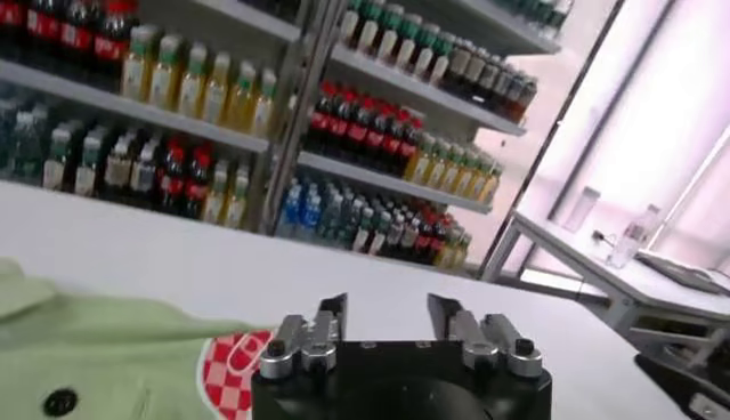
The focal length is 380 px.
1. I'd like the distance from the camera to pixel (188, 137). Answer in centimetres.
132.0 centimetres
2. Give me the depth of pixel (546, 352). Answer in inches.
19.4 inches
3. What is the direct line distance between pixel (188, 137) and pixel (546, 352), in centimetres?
127.8 centimetres
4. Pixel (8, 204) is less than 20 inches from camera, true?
Yes
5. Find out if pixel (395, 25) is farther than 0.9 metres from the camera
Yes
